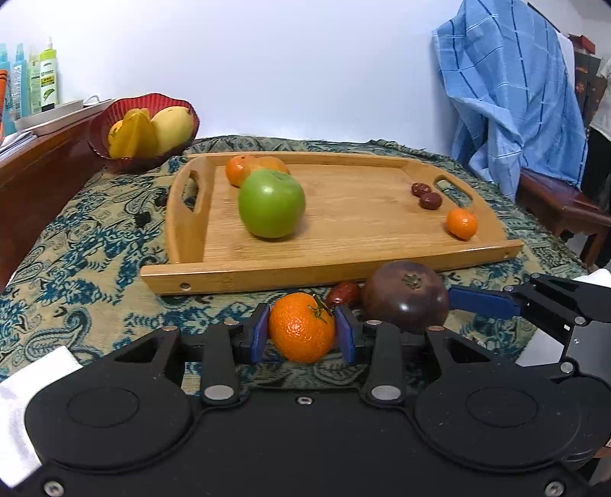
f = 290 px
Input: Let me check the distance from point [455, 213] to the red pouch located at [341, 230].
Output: no red pouch in this image
Input: Report the point-to-point distance between point [175, 286] and point [215, 314].
Output: 3.5 centimetres
Input: Give the pixel coordinates of a stemmed tangerine.
Output: [303, 327]
Input: Can you see whether point [141, 273] or point [241, 192] is farther from the camera?
Output: point [241, 192]
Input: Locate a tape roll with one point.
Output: no tape roll in this image
Input: please estimate depth for the patterned cloth located at [96, 245]
Output: 24.2 centimetres
Input: Do you see a green apple anywhere? Write 1 for yes and 0 for no.
Output: 1
